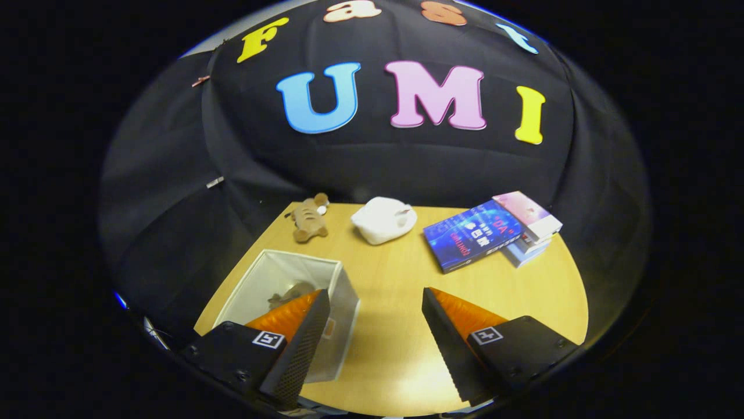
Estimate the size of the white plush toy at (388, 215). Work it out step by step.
Real span ≈ 16.0 cm
Edges: (362, 236), (404, 204)
Span in pixels = sqrt((404 - 362)^2 + (236 - 204)^2) = 53 px
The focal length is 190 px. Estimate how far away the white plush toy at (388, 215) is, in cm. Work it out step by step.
Depth = focal length * real span / span in pixels = 190 * 16.0 / 53 = 57.4 cm
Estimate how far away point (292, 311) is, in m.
0.104
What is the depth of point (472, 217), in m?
0.535
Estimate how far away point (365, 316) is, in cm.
38.1
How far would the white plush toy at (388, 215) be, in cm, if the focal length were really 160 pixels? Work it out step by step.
Depth = focal length * real span / span in pixels = 160 * 16.0 / 53 = 48.3 cm
